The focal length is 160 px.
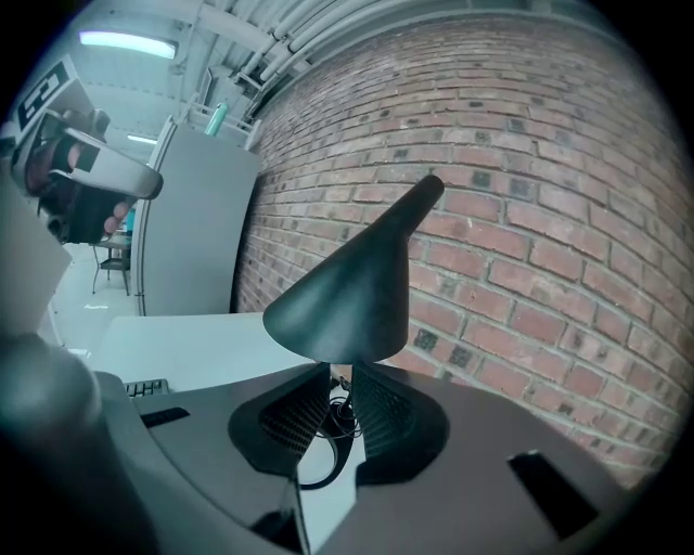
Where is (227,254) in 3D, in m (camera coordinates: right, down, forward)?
(-0.656, -0.144, 0.773)

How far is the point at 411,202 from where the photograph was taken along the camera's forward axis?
183mm

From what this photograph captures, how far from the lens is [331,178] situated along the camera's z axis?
0.49 meters

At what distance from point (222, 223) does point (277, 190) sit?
1.095 ft

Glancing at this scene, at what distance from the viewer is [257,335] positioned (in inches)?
19.77

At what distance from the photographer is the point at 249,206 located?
923mm

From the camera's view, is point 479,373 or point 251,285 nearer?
point 479,373

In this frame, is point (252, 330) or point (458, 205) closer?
point (458, 205)

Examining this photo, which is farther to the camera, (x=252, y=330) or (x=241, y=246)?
(x=241, y=246)

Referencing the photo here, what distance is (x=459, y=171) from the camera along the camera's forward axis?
268mm

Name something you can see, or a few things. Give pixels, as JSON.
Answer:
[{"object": "coiled black cable", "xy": [335, 416]}]

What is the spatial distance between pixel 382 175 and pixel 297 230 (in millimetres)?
351

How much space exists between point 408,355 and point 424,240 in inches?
9.77

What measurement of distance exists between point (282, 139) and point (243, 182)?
360 millimetres

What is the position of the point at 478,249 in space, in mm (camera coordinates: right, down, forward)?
(244, -57, 254)

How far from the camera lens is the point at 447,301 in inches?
11.32

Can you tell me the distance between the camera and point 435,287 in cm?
30.2

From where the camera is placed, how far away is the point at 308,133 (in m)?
0.59
